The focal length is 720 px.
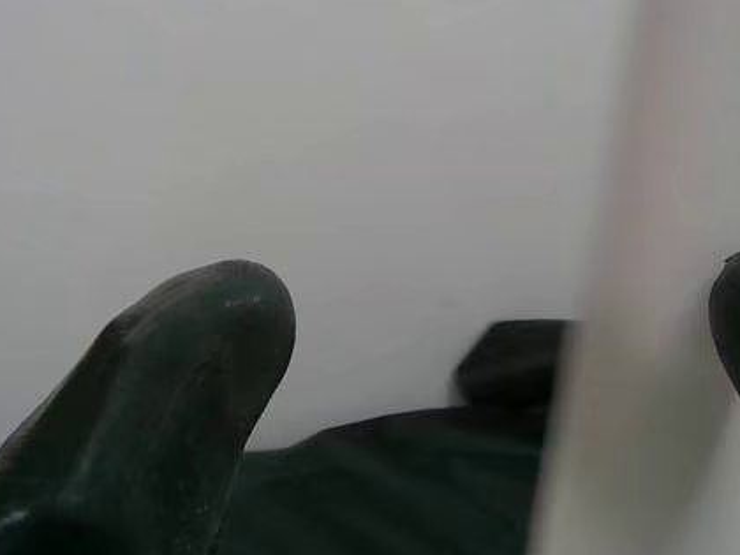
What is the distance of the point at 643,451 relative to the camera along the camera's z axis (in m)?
0.109

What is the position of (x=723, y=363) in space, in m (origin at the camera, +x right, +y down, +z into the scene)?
(0.051, 0.012, 0.099)

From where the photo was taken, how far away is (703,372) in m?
0.103

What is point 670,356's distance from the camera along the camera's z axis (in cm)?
10.4

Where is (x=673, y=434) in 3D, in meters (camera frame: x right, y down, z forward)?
(0.046, 0.024, 0.106)

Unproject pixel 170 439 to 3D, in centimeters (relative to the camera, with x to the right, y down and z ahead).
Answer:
(-1.8, 1.4, 6.7)

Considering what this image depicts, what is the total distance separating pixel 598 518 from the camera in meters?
0.104

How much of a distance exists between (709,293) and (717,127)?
25 mm

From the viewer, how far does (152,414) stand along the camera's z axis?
66 mm

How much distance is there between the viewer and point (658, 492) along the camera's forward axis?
0.360 ft

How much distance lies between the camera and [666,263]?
10.5 cm

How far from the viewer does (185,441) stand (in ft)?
0.228

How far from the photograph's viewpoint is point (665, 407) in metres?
0.106
